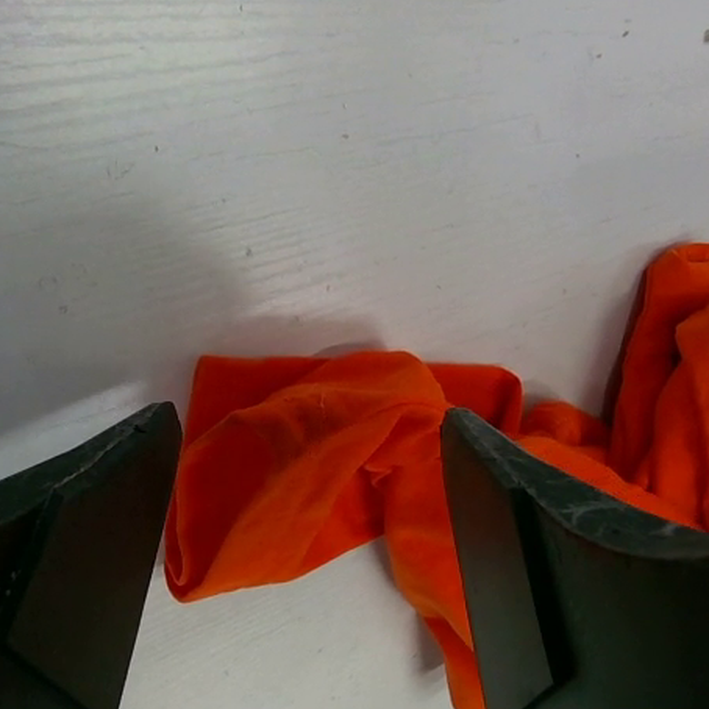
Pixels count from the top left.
The gap from the gripper tips to the cloth near 311,461 is around 20 mm.
